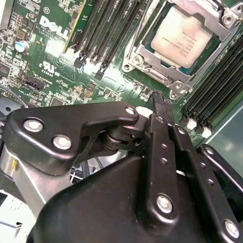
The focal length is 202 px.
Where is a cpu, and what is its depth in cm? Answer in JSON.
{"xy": [182, 37], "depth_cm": 17.1}
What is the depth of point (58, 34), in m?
0.178
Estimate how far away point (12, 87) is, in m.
0.205
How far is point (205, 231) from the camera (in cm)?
6.7
